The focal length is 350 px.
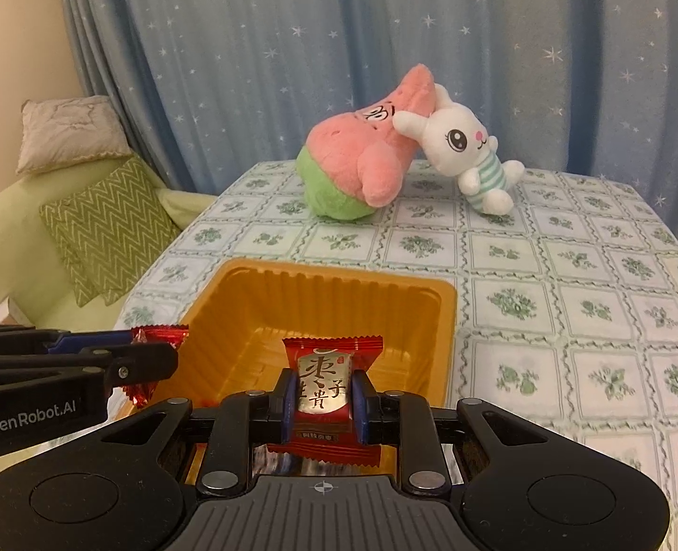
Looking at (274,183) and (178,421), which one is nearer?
(178,421)

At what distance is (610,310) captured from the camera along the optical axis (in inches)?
11.48

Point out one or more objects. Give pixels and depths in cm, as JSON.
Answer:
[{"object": "orange plastic tray", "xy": [324, 292], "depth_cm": 30.1}, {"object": "zigzag cushion", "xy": [102, 231], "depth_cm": 90.7}, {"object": "white rabbit plush", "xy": [466, 155], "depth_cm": 40.1}]

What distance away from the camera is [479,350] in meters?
0.29

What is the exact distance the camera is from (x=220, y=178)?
1.15 metres

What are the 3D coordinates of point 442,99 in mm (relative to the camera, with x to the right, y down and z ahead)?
(142, -240, 424)

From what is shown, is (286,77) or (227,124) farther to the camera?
(227,124)

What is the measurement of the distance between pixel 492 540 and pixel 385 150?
0.40 m

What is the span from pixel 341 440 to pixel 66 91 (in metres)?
1.65

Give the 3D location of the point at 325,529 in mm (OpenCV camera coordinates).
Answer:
(-2, 38, 44)

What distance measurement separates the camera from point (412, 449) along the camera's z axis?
0.219 ft

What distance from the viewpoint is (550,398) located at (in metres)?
0.24

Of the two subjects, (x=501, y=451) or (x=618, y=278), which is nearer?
(x=501, y=451)

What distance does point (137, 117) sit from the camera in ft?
3.37

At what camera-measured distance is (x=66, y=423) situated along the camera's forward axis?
74 mm

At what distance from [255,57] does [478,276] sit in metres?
0.77

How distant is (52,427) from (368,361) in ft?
0.41

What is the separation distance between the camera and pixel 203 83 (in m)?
0.91
